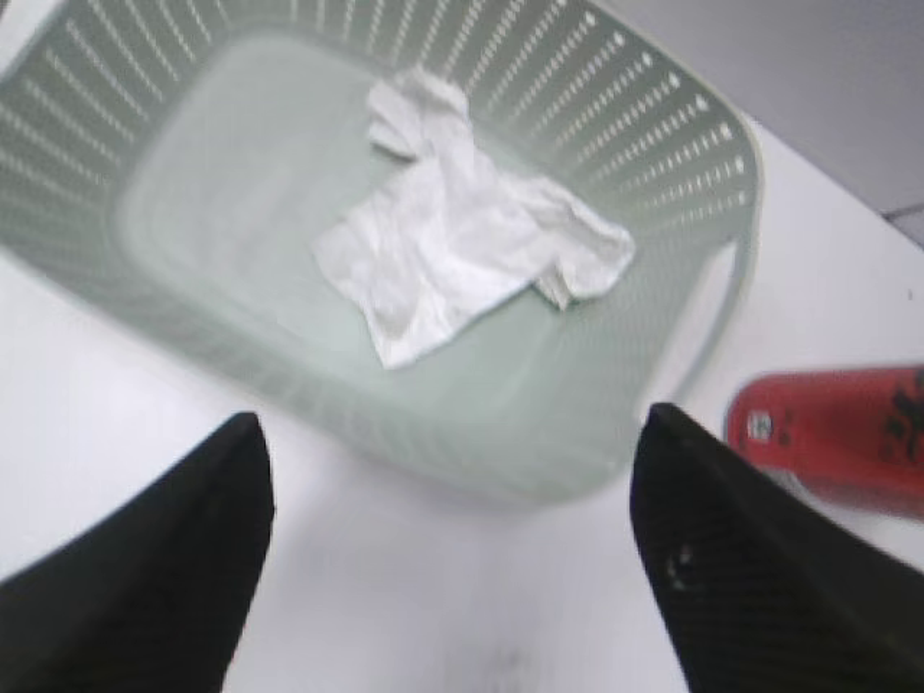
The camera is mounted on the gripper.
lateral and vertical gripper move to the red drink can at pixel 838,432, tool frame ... 12.8 centimeters to the right and 5.9 centimeters down
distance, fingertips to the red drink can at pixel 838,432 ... 17.2 centimeters
